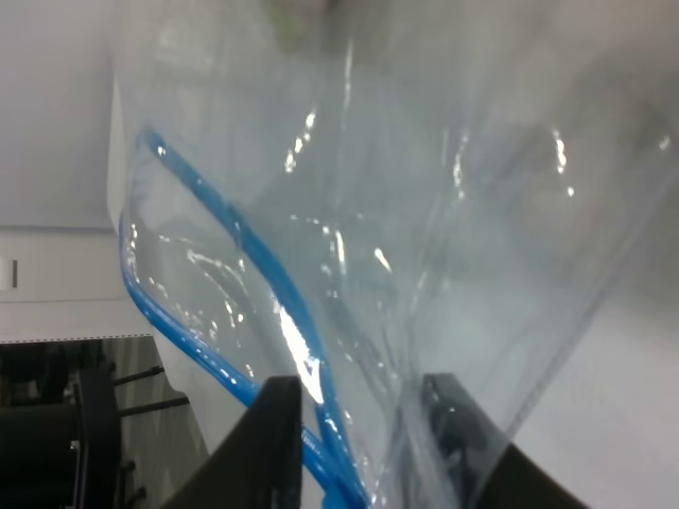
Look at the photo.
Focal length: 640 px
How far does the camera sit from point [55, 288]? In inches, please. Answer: 52.7
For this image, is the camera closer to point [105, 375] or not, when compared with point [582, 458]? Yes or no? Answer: No.
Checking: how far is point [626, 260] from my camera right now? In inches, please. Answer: 6.1
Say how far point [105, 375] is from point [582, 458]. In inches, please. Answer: 19.5
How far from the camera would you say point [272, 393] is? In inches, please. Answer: 4.2
